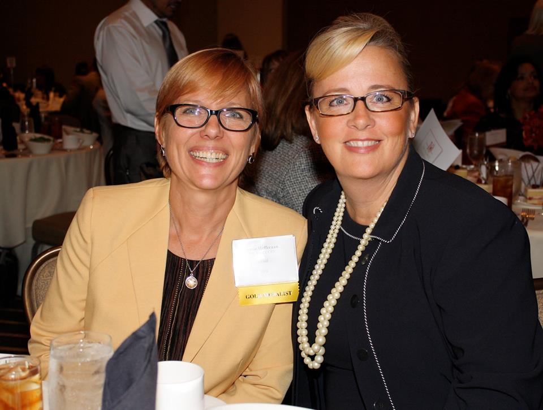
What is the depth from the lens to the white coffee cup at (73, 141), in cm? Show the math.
Opposite edges: (62, 141), (81, 141)
True size across the view ≈ 16.2 cm
Size in pixels = 81 − 62 = 19 px
Focal length ≈ 610 px
Depth = focal length × true size ÷ size in pixels = 610 × 16.2 ÷ 19 = 520.1 cm
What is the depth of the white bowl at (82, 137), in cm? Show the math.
Opposite edges: (63, 130), (97, 140)
True size across the view ≈ 32.0 cm
Size in pixels = √((97 − 63)² + (140 − 130)²) = 35 px
Depth = focal length × true size ÷ size in pixels = 610 × 32.0 ÷ 35 = 557.7 cm
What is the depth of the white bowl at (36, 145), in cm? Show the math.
Opposite edges: (20, 139), (53, 139)
True size across the view ≈ 25.9 cm
Size in pixels = 53 − 20 = 33 px
Depth = focal length × true size ÷ size in pixels = 610 × 25.9 ÷ 33 = 478.8 cm
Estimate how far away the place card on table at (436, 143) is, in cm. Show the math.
Opposite edges: (420, 124), (449, 167)
True size across the view ≈ 26.8 cm
Size in pixels = √((449 − 420)² + (167 − 124)²) = 52 px
Depth = focal length × true size ÷ size in pixels = 610 × 26.8 ÷ 52 = 314.4 cm
